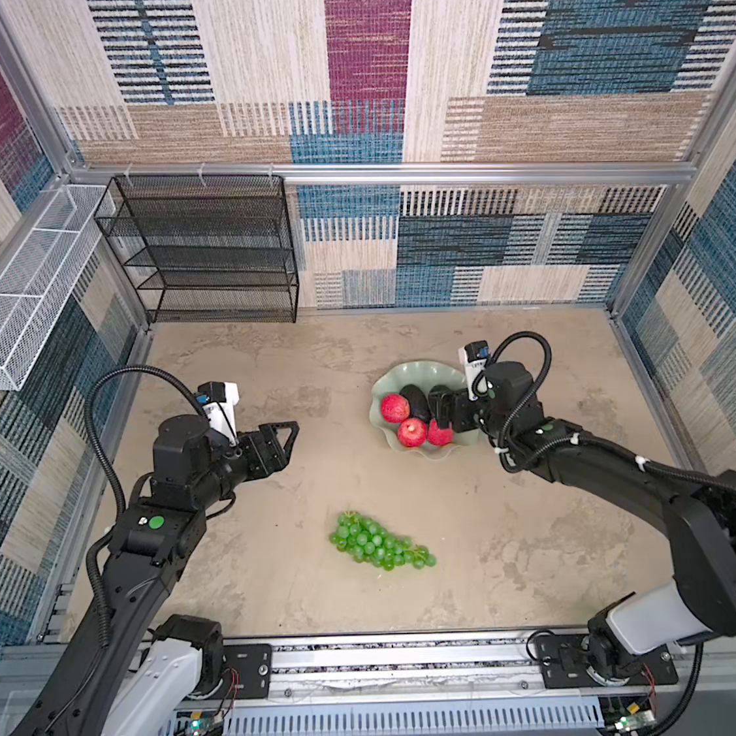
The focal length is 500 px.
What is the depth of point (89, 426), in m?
0.603
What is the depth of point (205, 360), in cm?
114.9
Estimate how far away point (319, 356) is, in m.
1.147
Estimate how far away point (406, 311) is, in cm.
127.9
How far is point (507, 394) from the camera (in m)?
0.696
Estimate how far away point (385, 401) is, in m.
0.981
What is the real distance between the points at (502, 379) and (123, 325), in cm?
92.3
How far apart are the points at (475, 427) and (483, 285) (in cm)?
53.5
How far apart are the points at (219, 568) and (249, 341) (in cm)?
51.8
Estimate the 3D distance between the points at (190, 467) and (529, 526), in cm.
61.6
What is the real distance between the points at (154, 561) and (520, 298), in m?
1.039
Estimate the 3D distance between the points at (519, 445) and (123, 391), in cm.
90.7
